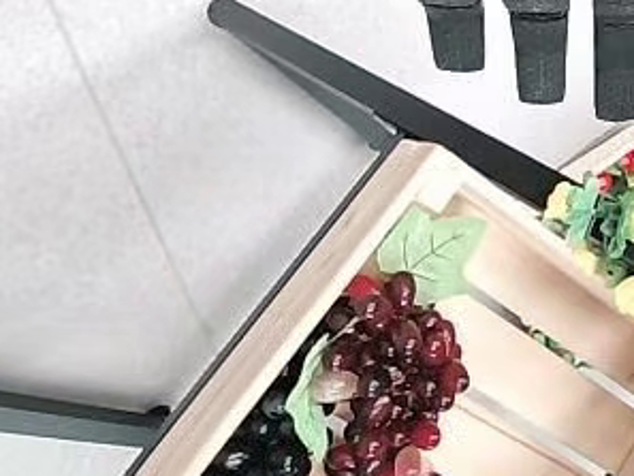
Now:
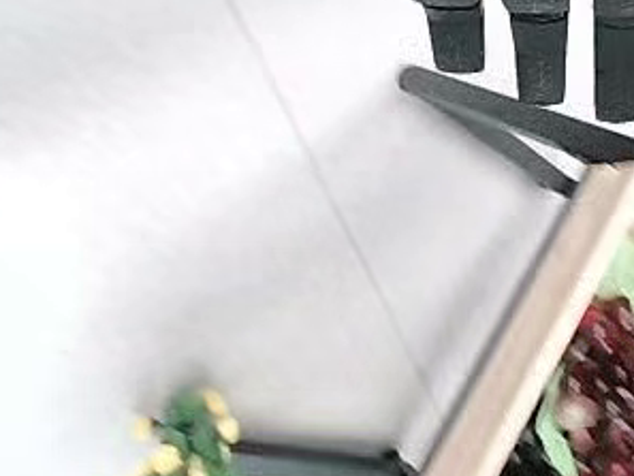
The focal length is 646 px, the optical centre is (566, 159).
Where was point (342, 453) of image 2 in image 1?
[95, 407]
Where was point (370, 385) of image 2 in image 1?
[139, 338]
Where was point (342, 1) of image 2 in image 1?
out of view
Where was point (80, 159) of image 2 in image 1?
out of view
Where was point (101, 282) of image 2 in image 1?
out of view
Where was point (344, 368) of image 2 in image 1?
[108, 317]
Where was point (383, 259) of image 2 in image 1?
[169, 205]
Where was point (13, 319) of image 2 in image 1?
out of view
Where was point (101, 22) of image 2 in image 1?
out of view
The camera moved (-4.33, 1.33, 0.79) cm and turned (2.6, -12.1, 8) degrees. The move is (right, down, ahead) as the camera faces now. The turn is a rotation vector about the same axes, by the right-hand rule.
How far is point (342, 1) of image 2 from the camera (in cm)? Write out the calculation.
In image 1: out of view, so can't triangulate
Estimated depth ≈ 65.4 cm
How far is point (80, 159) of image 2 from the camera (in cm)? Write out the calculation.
In image 1: out of view, so can't triangulate
Estimated depth ≈ 54.1 cm
